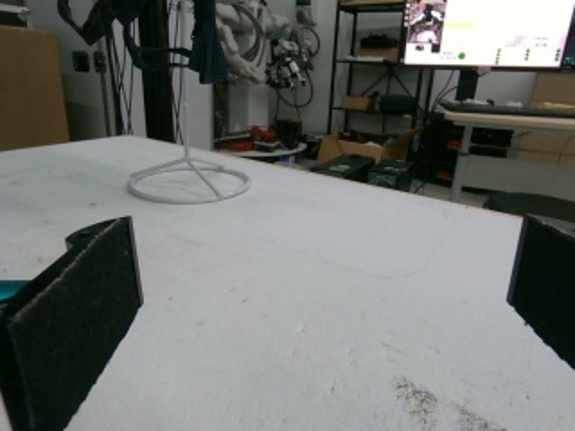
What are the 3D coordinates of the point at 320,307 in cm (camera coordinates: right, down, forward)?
(2.0, 5.5, 23.2)

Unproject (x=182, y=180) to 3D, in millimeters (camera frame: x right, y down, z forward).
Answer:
(-126, -42, 464)

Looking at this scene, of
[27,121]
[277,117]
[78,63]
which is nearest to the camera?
[27,121]

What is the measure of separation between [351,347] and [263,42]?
3120 mm

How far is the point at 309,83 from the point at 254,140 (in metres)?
0.828

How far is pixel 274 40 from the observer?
3096 millimetres

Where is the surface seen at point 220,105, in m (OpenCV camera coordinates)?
(-0.549, -0.899, 3.166)

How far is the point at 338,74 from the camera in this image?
337.6 centimetres

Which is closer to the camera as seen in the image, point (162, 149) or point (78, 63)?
point (162, 149)

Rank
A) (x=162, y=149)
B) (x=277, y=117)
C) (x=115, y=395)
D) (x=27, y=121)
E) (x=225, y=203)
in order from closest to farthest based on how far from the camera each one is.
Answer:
(x=115, y=395) → (x=225, y=203) → (x=162, y=149) → (x=27, y=121) → (x=277, y=117)

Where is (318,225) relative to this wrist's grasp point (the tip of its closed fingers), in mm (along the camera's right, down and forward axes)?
(21, 3, 241)

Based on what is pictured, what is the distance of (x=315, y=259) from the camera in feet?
0.955

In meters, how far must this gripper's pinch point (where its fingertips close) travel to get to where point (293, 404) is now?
0.092

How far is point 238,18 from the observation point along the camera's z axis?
2818 mm

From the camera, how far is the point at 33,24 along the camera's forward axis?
7.093 feet

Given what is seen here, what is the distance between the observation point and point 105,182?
1.461 feet

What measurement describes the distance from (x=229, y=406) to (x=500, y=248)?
258 mm

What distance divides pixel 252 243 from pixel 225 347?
124 millimetres

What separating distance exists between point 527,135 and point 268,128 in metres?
1.954

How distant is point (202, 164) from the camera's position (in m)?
0.536

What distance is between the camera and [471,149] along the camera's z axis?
245.0 cm

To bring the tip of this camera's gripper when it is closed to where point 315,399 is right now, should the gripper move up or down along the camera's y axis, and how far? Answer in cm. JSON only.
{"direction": "down", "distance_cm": 7.3}

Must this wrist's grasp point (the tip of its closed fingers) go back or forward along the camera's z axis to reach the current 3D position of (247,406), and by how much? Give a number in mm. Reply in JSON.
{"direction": "forward", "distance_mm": 51}

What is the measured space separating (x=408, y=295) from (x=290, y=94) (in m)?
3.557

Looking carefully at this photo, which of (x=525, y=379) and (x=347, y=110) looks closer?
(x=525, y=379)

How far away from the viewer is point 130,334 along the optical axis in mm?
202

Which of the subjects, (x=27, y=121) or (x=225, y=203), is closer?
(x=225, y=203)
